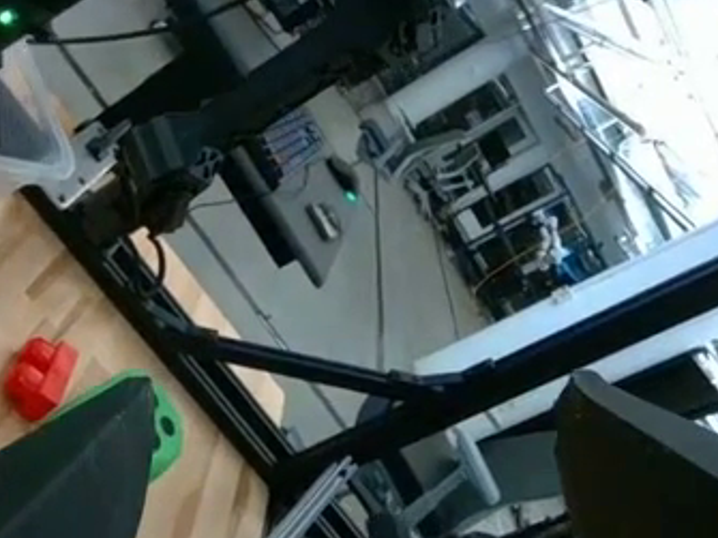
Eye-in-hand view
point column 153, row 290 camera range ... 72.3 centimeters.
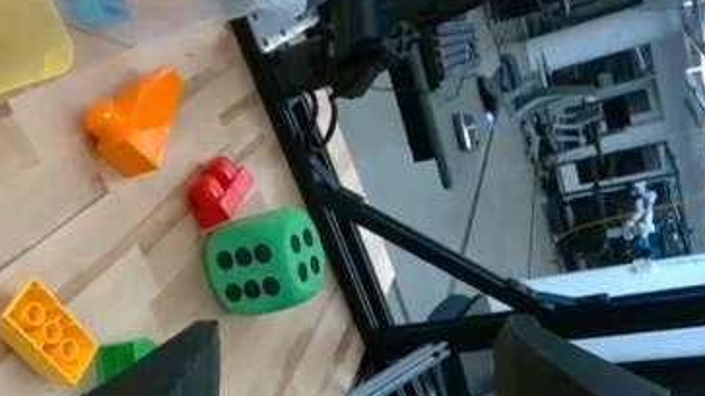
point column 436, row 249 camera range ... 72.8 centimeters.
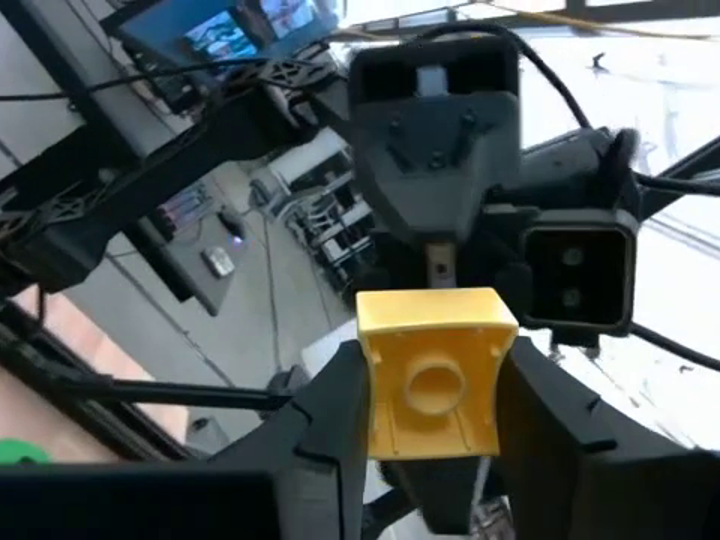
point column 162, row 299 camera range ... 273.3 centimeters.
